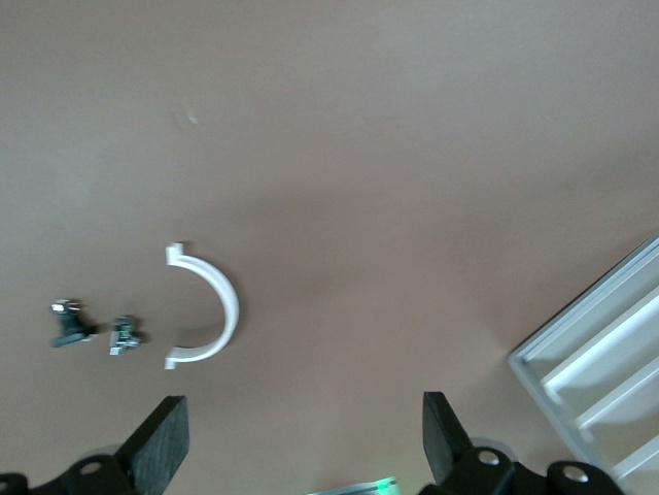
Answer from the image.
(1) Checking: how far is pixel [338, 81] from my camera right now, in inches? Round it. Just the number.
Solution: 19
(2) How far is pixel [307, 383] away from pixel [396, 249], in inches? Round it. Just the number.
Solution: 10
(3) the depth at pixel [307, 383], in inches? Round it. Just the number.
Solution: 24
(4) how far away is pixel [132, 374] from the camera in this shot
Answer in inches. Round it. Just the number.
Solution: 24
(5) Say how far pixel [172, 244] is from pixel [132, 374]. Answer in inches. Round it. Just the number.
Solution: 9
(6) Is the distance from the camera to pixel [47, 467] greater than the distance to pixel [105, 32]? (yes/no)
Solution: Yes
